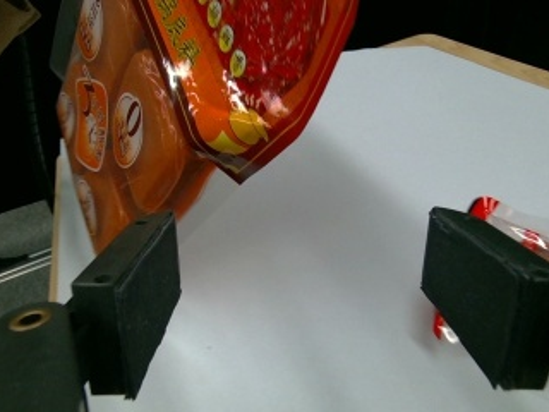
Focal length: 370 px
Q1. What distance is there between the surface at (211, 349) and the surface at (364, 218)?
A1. approx 14.7 centimetres

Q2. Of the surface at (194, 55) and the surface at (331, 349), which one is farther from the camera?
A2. The surface at (331, 349) is the more distant one.

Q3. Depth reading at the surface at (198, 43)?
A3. It's about 17.1 centimetres away.

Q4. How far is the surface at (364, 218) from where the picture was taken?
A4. Its depth is about 28.9 centimetres.

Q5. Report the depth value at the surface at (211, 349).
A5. Approximately 22.4 centimetres.

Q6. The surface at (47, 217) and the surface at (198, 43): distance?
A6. 156.4 centimetres

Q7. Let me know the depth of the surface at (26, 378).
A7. It's 4.8 centimetres away.

